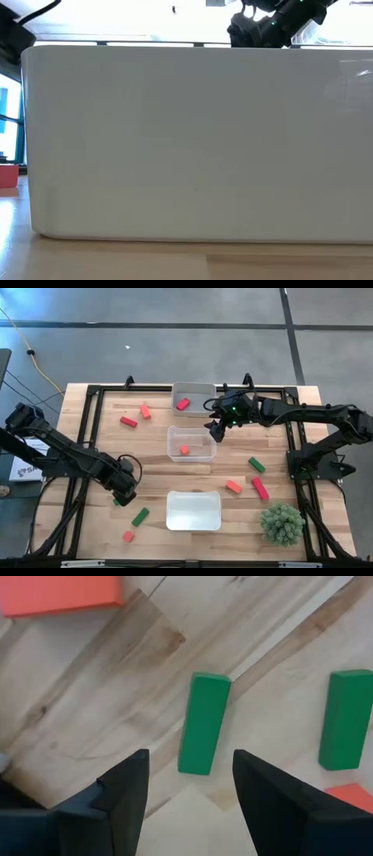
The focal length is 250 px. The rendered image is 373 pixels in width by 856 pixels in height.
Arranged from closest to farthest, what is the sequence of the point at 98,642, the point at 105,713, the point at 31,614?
the point at 31,614 → the point at 98,642 → the point at 105,713

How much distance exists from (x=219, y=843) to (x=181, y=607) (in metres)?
0.220

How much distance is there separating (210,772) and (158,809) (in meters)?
0.059

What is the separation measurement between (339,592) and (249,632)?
0.061 m

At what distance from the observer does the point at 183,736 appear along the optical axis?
18.4cm

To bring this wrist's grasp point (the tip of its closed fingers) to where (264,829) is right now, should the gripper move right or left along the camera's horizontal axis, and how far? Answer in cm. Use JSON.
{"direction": "right", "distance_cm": 2.1}

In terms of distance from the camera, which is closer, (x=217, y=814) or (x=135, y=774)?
(x=135, y=774)

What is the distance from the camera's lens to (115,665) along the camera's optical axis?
0.570 feet

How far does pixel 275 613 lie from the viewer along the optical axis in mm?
170

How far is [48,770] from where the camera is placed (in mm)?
202

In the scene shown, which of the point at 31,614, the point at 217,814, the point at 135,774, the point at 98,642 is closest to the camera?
the point at 135,774

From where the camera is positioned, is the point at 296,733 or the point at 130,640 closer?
the point at 130,640

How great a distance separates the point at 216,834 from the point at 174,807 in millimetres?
55

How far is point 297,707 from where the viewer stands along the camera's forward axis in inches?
7.83

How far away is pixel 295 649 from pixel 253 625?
36mm

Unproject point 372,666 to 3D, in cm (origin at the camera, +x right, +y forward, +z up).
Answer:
(13.6, 19.1, 3.6)

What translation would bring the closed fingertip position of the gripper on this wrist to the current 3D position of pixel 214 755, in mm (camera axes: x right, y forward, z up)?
(17, 82, -10)

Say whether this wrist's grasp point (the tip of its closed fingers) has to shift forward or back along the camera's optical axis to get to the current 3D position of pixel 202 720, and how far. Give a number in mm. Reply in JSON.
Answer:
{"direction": "forward", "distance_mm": 70}

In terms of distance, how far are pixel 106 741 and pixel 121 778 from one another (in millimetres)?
129

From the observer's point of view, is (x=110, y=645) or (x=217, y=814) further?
(x=217, y=814)

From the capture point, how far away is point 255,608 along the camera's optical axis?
0.168 meters

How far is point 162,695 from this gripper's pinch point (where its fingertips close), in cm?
8.6

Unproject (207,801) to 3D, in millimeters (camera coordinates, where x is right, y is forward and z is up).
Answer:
(19, 228, -77)

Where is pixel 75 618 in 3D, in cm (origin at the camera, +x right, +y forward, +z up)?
(-7.3, 15.9, 6.3)

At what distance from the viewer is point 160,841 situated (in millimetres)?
243

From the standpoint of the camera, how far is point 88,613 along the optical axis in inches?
6.26

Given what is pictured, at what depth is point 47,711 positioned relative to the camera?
18.2 cm
